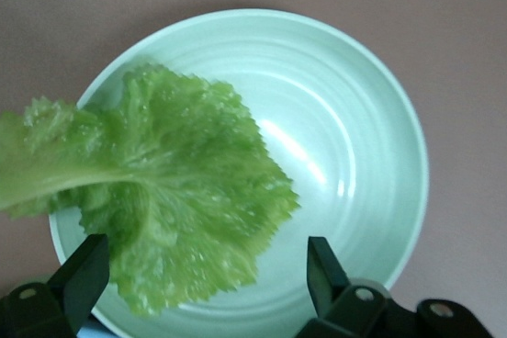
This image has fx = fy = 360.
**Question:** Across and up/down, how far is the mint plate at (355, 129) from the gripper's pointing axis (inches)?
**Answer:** Shift 3.2 inches to the right and 2.2 inches up.

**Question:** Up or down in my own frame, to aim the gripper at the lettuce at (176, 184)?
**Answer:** For pointing at the lettuce at (176, 184), the required vertical shift in the gripper frame is up.

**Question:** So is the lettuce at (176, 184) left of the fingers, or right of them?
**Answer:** Should be left.

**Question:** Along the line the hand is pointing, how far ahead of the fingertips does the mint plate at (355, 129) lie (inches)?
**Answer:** Still 1.8 inches.

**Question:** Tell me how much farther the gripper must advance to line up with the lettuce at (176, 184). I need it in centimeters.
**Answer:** Approx. 2.3 centimeters.

